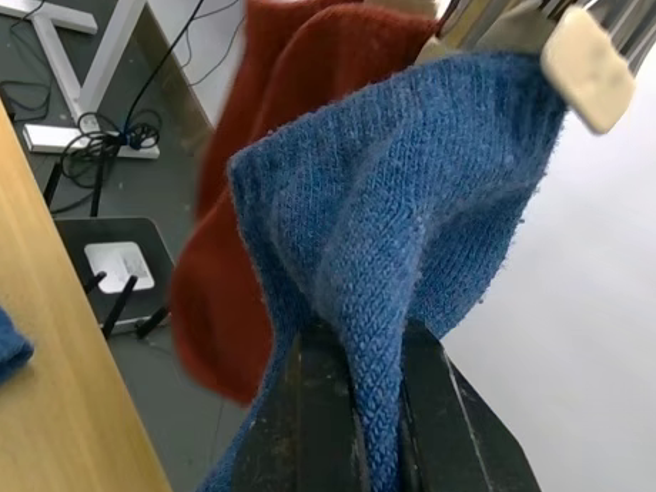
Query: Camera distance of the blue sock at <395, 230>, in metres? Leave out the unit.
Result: 0.083
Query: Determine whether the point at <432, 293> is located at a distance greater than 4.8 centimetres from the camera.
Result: yes
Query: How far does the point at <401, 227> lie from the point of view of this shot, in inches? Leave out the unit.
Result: 3.3
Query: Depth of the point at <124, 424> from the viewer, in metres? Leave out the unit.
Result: 0.226
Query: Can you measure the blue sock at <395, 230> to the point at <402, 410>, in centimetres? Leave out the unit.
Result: 2.7
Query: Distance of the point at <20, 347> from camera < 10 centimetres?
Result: no
